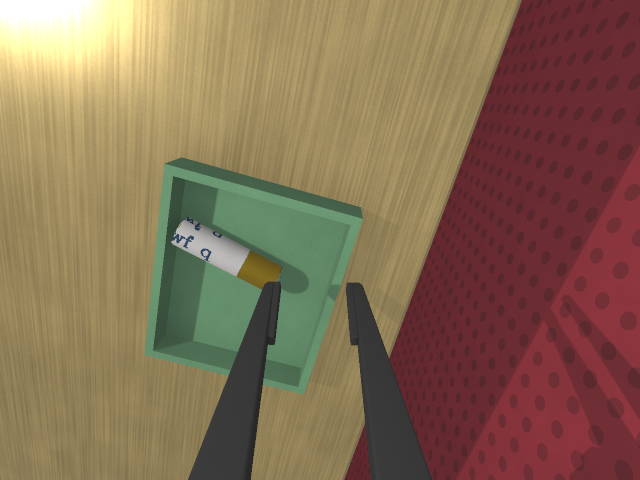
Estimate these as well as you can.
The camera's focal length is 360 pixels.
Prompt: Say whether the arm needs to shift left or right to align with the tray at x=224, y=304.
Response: It's left for the tray at x=224, y=304.

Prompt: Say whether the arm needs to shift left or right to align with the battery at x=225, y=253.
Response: It's left for the battery at x=225, y=253.

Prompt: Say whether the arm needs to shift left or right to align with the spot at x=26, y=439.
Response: It's left for the spot at x=26, y=439.

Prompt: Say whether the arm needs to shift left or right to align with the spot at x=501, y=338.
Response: It's right for the spot at x=501, y=338.

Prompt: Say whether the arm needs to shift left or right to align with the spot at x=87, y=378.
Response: It's left for the spot at x=87, y=378.

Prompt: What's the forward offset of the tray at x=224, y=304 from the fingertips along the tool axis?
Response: The tray at x=224, y=304 is 2.7 cm ahead.

